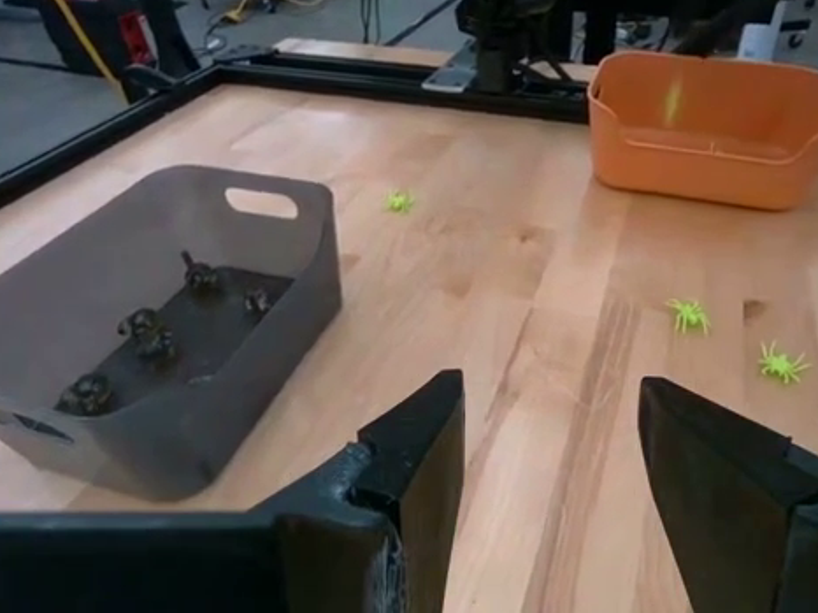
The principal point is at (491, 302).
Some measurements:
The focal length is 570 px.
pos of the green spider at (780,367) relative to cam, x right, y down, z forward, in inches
(7.0, 1.6, 13.7)
